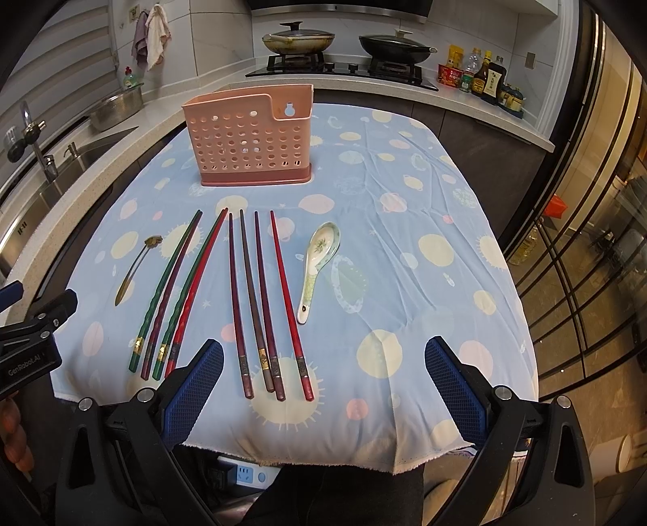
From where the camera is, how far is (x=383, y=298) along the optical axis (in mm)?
254

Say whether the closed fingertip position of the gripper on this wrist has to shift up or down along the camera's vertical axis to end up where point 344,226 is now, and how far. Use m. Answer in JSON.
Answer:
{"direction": "up", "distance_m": 0.094}

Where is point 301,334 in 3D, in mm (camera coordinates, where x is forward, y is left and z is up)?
(229, 22, -58)

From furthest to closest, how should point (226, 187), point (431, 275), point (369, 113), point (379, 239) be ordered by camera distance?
point (369, 113) → point (226, 187) → point (379, 239) → point (431, 275)

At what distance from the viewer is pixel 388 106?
716 millimetres

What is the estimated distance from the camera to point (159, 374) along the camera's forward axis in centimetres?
19.1

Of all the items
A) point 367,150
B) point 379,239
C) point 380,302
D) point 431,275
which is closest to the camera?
point 380,302

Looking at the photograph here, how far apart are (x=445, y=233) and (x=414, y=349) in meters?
0.180

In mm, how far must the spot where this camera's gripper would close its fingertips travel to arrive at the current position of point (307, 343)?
101

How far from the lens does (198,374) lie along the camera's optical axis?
0.273 feet

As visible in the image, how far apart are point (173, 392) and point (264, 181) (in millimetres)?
346

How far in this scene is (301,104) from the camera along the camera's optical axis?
1.019 ft

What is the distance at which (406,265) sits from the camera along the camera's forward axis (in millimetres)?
281

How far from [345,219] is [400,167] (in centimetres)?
18.4

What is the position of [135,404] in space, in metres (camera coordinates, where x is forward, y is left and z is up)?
(0.057, 0.064, -0.044)

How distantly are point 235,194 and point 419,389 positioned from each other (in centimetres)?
34.8

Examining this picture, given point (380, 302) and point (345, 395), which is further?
point (380, 302)

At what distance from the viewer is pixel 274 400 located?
19.1 cm

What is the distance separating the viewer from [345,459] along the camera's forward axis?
0.565 ft

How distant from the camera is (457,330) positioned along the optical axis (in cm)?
23.4

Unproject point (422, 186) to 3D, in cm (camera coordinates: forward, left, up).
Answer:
(37.9, -16.2, 14.2)

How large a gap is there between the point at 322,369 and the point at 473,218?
1.062ft

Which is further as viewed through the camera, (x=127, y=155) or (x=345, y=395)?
(x=127, y=155)

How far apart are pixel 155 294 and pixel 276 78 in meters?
0.828

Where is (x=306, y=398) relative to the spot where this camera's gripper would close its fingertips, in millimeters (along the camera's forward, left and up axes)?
(62, 17, -69)

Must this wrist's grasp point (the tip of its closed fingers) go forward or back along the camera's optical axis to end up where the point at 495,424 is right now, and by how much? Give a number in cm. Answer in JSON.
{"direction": "back", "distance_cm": 7.8}

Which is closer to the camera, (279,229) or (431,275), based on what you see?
(431,275)
